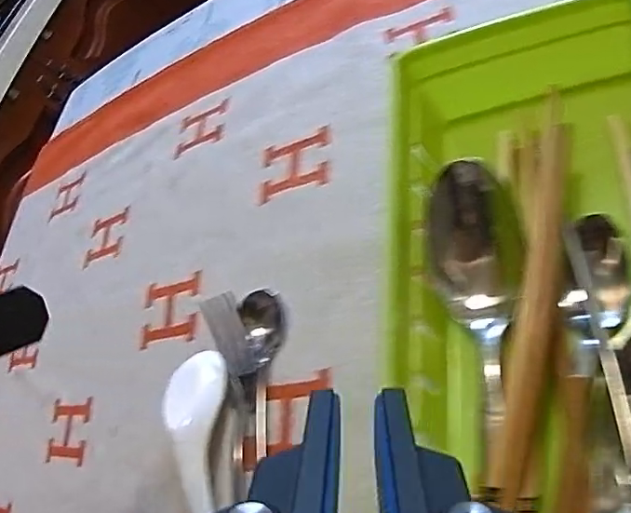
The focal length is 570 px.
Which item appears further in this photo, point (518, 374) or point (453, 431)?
point (453, 431)

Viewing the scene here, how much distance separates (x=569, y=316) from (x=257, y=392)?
0.480ft

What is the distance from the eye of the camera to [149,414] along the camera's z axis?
297 millimetres

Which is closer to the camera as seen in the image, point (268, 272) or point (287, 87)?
point (268, 272)

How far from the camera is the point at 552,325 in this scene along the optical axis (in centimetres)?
18.4

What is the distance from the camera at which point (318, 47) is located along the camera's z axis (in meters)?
0.377

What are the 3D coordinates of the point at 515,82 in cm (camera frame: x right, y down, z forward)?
(9.3, -8.2, 24.6)

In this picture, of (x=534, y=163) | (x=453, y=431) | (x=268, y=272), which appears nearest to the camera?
(x=453, y=431)

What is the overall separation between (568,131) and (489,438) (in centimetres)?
14.0

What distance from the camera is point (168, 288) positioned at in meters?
0.337

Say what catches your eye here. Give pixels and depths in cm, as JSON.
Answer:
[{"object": "white ceramic spoon", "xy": [194, 398], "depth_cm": 26.1}, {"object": "green tray", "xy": [399, 175], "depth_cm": 21.8}]

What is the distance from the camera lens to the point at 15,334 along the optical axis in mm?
154

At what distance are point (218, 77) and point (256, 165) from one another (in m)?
0.129

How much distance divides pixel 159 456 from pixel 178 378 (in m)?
0.044

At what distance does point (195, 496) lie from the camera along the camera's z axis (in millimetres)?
241

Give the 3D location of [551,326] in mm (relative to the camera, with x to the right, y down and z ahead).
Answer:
(81, 24, 184)

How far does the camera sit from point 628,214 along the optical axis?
19.8 cm

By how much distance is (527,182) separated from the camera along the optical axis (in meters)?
0.218
